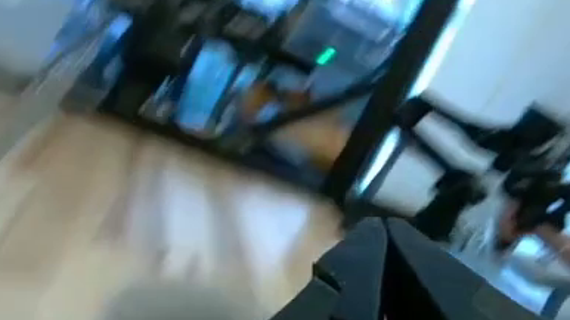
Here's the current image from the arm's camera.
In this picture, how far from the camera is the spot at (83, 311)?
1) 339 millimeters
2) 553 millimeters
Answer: 1
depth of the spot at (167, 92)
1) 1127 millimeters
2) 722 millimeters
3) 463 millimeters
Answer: 2
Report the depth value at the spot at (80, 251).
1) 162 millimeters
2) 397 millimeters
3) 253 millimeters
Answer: 2
